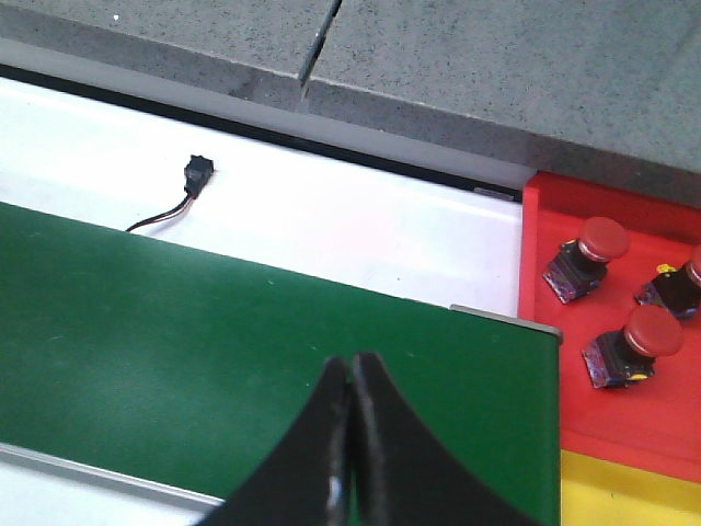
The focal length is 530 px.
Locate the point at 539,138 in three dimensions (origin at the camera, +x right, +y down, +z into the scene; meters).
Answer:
(0.153, -0.093, 0.445)

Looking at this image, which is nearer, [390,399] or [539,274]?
[390,399]

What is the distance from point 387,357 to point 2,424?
224mm

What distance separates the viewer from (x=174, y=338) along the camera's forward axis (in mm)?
340

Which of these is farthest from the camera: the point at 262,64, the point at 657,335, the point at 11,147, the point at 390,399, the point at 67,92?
the point at 67,92

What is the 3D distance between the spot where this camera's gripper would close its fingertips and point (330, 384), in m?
0.020

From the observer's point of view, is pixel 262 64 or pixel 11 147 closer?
pixel 262 64

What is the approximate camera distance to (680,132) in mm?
461

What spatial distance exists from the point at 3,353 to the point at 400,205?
0.327m

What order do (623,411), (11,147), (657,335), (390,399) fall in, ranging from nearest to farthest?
(390,399) → (657,335) → (623,411) → (11,147)

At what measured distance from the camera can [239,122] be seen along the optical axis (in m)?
0.538

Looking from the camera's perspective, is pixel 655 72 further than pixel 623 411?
Yes

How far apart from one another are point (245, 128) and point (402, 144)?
6.35 inches

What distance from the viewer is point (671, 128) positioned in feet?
1.516

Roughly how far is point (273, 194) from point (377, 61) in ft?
0.492

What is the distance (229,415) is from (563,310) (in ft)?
0.949

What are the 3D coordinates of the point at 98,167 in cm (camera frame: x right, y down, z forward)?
(-23.4, -7.7, 49.3)

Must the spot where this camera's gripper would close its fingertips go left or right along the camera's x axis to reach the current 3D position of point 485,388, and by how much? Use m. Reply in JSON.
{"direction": "right", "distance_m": 0.083}

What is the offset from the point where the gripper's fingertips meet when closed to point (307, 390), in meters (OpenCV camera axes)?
(-0.030, 0.054, 0.213)

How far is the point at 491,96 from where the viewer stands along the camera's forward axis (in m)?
0.461

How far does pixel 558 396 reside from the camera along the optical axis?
13.59 inches

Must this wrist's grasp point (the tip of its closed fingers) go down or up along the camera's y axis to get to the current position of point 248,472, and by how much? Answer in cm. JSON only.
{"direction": "down", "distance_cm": 9.1}

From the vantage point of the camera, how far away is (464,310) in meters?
0.369

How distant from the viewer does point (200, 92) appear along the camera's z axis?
1.654ft

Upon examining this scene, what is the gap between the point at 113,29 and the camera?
45.9cm

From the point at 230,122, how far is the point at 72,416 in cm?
32.7

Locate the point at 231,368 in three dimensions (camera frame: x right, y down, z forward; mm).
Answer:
(-76, 73, 333)
